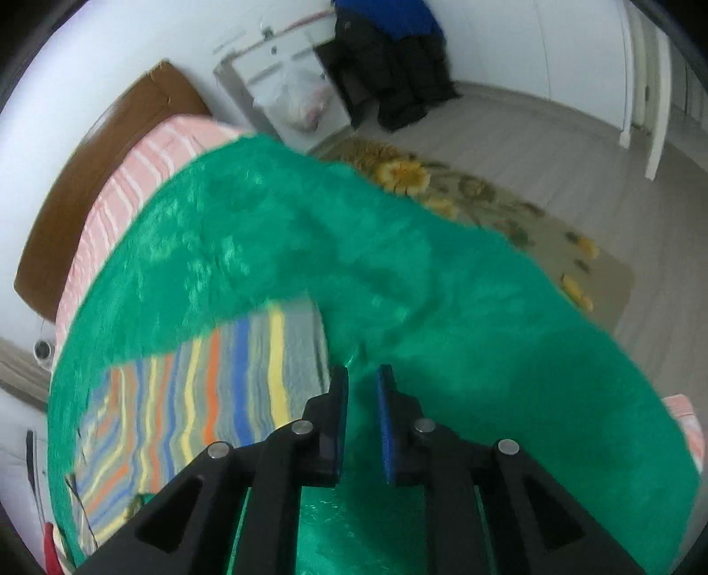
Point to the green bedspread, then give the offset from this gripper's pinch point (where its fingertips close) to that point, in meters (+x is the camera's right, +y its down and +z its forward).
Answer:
(398,265), offset (0.030, -0.062, 0.068)

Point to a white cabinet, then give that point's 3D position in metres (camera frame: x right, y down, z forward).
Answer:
(283,74), at (-0.370, -1.130, 0.966)

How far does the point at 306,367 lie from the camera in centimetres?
14.6

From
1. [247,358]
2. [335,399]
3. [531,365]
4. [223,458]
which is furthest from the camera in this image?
[247,358]

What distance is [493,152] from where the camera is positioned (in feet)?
2.999

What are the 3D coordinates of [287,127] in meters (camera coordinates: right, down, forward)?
(-0.351, -0.869, 1.125)

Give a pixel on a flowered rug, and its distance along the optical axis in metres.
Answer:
(486, 207), 0.744 metres

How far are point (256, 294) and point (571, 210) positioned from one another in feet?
3.085

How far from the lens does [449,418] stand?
4.92 inches

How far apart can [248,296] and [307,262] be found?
5.6 cm

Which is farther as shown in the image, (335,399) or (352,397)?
(352,397)

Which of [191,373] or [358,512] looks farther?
[191,373]

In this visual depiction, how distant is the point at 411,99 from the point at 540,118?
30.88 inches

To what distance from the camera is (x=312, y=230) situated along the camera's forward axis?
248 millimetres

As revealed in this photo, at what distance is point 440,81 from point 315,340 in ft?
6.272

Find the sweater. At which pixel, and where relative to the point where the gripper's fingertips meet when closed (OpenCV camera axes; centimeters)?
(212, 389), offset (-10.1, 2.6, 3.0)

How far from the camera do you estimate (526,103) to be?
1095 millimetres

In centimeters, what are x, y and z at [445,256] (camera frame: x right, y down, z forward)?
(6.7, -3.2, 19.5)

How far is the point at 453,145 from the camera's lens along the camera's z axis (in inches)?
39.79

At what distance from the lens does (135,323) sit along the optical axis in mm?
262

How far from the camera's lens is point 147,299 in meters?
0.279
